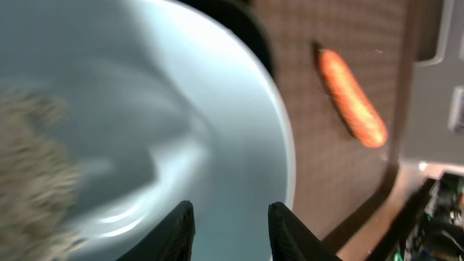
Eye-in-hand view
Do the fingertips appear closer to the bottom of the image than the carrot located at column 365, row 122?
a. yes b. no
a
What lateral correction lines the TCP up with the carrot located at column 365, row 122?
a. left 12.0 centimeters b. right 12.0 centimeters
b
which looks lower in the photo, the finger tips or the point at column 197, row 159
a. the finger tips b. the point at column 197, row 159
a
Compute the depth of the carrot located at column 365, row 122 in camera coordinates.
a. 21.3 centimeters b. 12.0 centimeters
a
